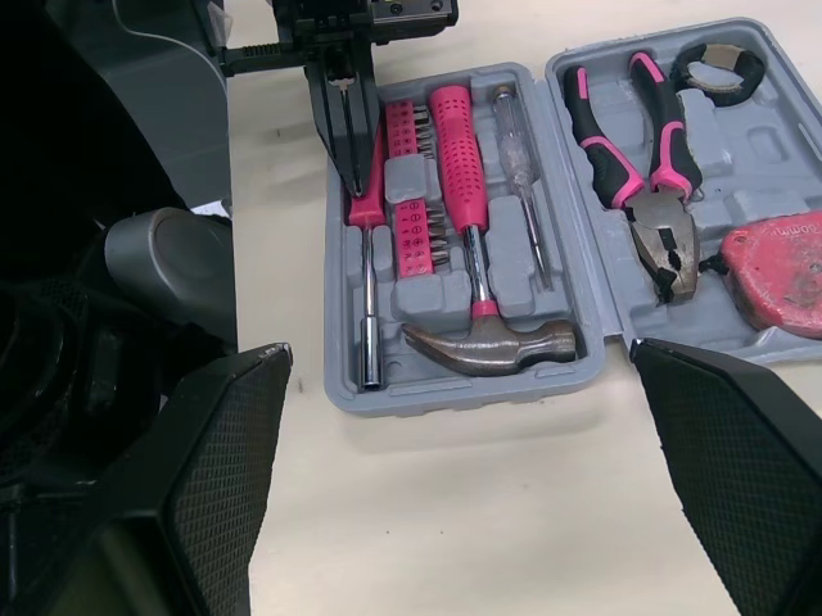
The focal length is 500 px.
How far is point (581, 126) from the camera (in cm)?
26.4
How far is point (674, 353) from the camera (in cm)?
8.6
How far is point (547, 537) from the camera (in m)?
0.200
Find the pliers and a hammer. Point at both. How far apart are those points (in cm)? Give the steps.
Pliers: pixel (663, 230), depth ≈ 22.9 cm
Hammer: pixel (495, 349), depth ≈ 22.6 cm
Gap across the image ≈ 9.5 cm
Depth gap = 22.9 − 22.6 = 0.3 cm
Distance = √(gap across the image² + depth gap²) = √(9.5² + 0.3²) = 9.5 cm
